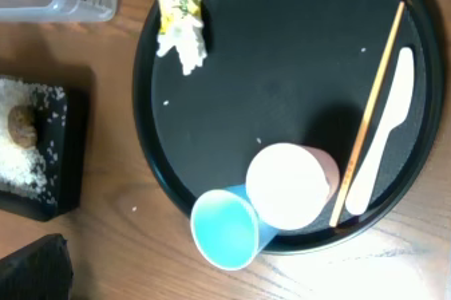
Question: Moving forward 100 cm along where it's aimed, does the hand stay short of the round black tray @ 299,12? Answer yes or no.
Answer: no

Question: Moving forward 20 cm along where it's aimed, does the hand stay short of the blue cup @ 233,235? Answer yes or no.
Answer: yes

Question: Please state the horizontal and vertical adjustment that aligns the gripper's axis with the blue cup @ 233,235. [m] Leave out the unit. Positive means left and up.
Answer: (0.058, -0.216)

